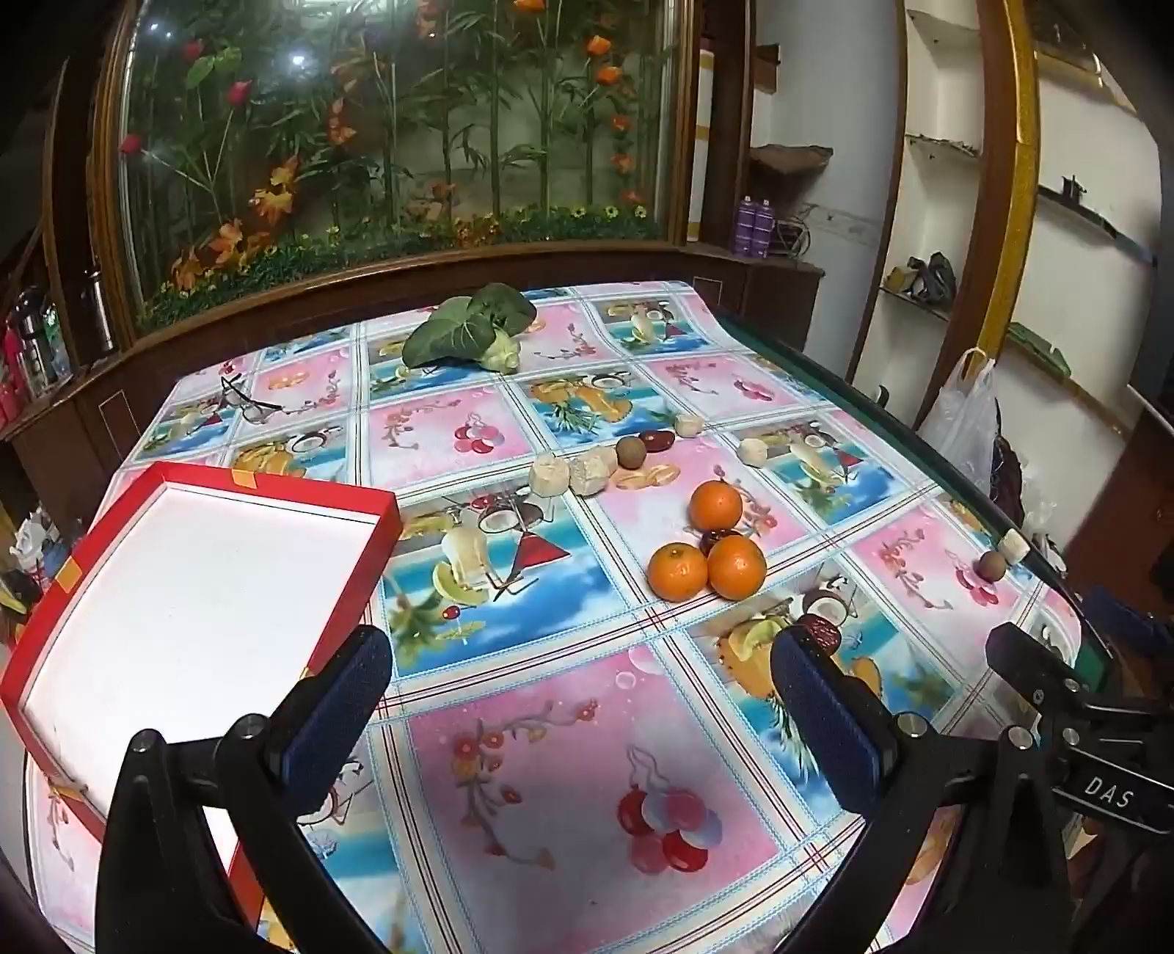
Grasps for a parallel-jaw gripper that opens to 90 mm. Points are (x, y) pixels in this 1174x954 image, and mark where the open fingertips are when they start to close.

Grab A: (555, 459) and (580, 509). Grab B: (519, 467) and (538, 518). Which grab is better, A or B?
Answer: A

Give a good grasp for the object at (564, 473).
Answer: [[506, 482], [630, 484]]

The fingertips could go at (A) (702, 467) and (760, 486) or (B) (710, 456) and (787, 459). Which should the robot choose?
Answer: B

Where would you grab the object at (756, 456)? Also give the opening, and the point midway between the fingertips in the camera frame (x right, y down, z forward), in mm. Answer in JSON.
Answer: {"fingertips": [[723, 448], [777, 466]], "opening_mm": 43, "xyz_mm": [127, -30, 324]}

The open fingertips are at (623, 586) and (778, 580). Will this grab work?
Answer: Yes

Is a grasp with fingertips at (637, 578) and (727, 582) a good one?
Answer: No

